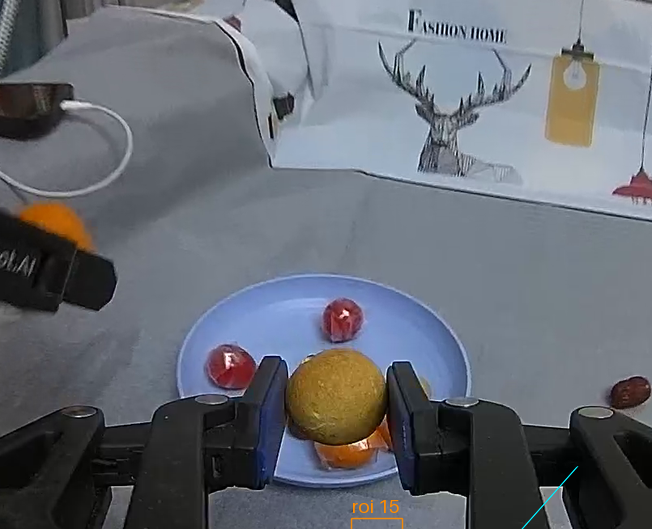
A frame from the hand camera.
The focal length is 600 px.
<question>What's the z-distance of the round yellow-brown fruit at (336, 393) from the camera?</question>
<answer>5.1 in</answer>
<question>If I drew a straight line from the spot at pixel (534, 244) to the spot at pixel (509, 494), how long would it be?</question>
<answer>21.2 in</answer>
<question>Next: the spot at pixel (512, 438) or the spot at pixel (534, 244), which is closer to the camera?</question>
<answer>The spot at pixel (512, 438)</answer>
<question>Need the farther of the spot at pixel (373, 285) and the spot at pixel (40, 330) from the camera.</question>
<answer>The spot at pixel (373, 285)</answer>
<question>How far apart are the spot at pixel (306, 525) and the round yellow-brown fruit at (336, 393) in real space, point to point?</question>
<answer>9.3 in</answer>
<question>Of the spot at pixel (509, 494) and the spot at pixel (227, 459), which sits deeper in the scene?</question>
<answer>The spot at pixel (227, 459)</answer>
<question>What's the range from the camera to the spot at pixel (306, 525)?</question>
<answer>13.0 in</answer>
